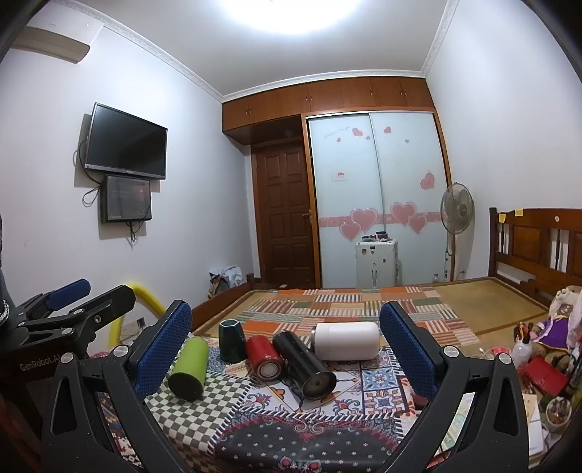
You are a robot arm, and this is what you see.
Which sits in front relative to the camera, the dark green faceted cup located at (x=233, y=340) or the spot at pixel (x=334, y=245)?
The dark green faceted cup located at (x=233, y=340)
What's the distance to the spot at pixel (x=356, y=138) from the camera position? (in meters) No need to be exact.
Approximately 2.1 metres
Distance, the spot at pixel (x=356, y=138) to the dark green faceted cup located at (x=233, y=340)? (in meters) No need to be exact.
Approximately 2.3 metres
